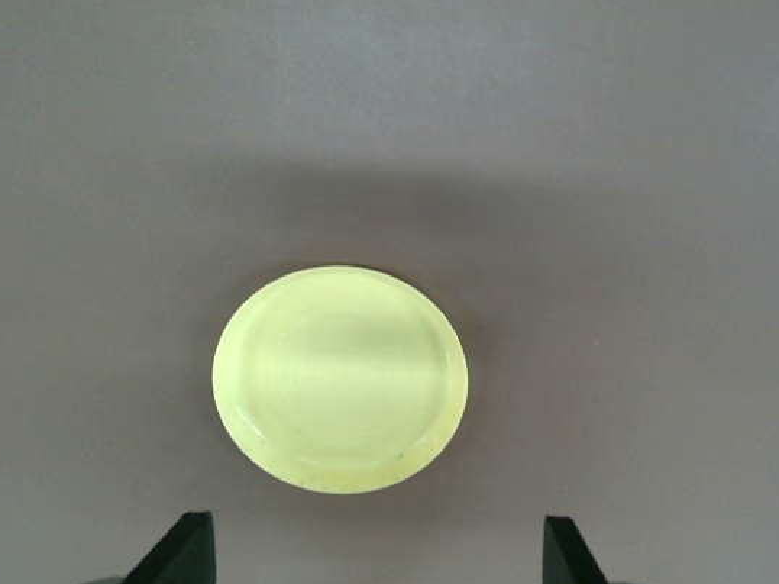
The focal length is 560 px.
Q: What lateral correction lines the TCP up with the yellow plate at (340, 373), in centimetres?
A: 4.7 cm left, roughly.
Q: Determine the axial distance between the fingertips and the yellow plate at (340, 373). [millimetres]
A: About 263 mm along the axis.
